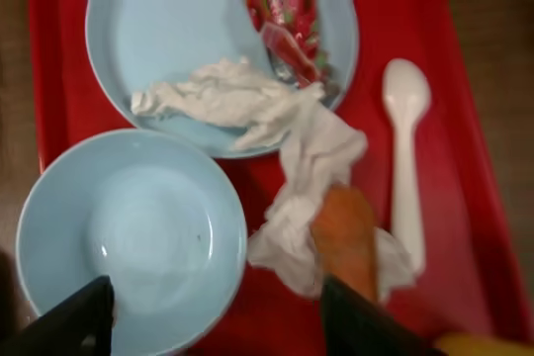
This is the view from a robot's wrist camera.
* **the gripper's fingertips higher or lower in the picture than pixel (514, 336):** Higher.
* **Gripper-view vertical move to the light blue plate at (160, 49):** Up.
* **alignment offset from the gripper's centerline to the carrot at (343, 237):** Right 7.2 cm / down 3.9 cm.
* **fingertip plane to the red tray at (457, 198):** 13.0 cm.
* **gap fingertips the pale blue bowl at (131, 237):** 13.1 cm.
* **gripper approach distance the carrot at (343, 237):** 8.0 cm.
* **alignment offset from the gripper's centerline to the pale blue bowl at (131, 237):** Left 5.8 cm / down 5.6 cm.
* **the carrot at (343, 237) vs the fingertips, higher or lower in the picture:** Higher.
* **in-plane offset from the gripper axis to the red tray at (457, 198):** Right 17.2 cm / down 4.1 cm.
